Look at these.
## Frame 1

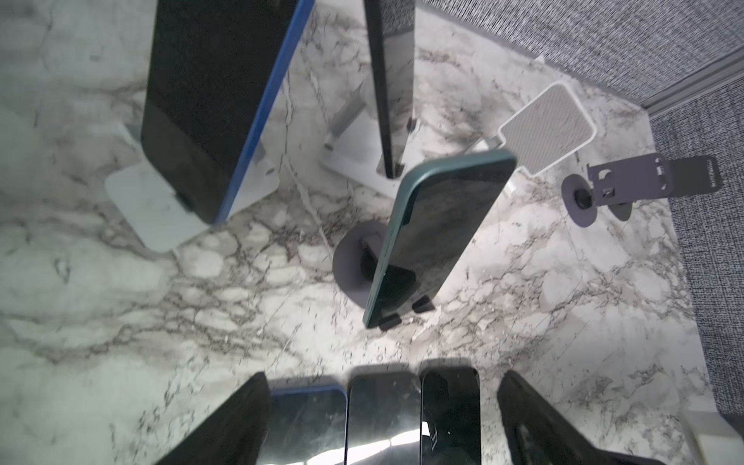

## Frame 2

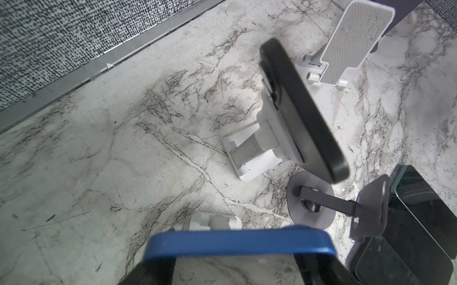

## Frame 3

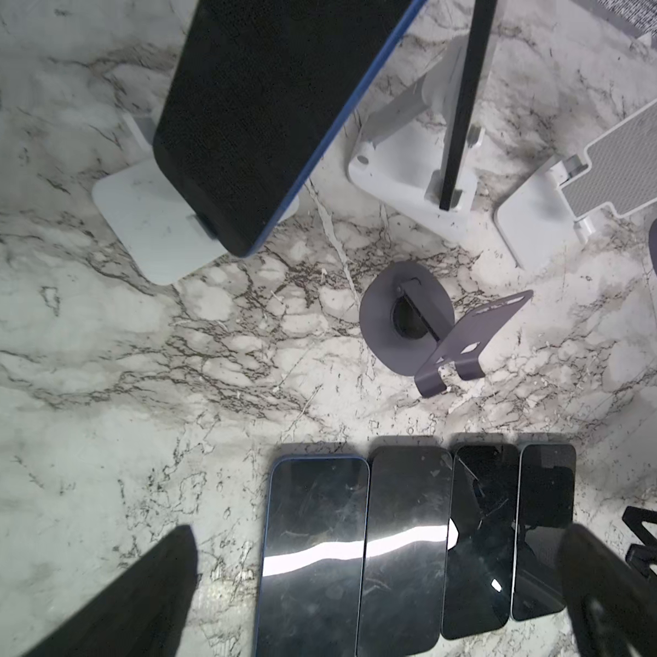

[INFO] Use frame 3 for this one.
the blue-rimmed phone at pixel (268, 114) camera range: 15.2cm
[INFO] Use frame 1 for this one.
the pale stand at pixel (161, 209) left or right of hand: left
